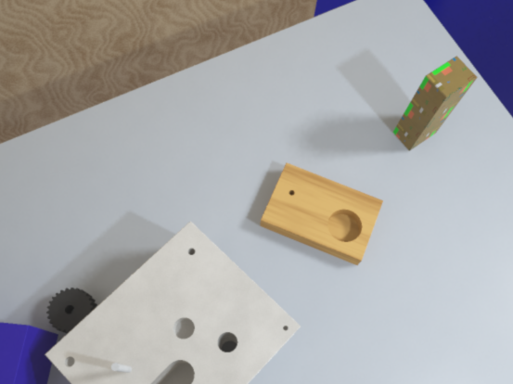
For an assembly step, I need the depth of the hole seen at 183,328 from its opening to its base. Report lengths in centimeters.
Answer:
roughly 1.4 cm
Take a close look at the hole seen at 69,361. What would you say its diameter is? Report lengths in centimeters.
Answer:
roughly 0.9 cm
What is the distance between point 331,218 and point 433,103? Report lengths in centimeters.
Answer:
roughly 15.9 cm
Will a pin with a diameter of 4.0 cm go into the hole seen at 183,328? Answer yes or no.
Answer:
no
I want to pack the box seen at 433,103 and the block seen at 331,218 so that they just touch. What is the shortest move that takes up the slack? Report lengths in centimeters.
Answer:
roughly 8.4 cm
